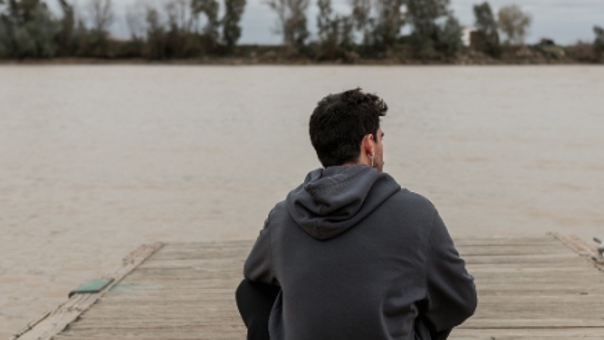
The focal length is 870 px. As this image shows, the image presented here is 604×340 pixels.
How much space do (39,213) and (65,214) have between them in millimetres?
418

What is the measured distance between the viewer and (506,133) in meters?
22.3

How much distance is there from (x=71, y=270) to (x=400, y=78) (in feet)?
141

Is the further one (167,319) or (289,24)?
(289,24)

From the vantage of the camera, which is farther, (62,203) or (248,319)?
(62,203)

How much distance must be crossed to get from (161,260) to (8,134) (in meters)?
17.4

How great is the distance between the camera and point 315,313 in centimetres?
295

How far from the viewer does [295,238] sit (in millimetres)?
3044

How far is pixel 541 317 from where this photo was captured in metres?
4.64

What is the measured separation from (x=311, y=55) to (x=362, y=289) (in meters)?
69.1

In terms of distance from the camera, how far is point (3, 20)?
71.0 meters

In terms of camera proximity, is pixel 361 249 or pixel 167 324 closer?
pixel 361 249

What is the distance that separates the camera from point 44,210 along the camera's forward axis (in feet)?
41.6

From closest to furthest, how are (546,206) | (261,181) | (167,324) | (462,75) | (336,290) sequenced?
1. (336,290)
2. (167,324)
3. (546,206)
4. (261,181)
5. (462,75)

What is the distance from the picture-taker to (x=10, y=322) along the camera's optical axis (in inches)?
296

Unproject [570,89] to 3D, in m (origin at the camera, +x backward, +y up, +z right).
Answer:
(-40.28, 3.81, 12.60)

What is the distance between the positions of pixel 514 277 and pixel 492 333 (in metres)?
1.37

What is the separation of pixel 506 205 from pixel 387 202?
33.7ft

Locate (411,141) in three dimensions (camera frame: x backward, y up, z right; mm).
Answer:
(-20790, 682, 2631)

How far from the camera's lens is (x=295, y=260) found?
3021 mm

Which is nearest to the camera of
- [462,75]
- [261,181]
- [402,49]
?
[261,181]

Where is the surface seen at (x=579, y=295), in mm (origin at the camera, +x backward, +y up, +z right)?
(-5088, -749, 1667)

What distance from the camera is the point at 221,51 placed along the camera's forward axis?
73.2 m
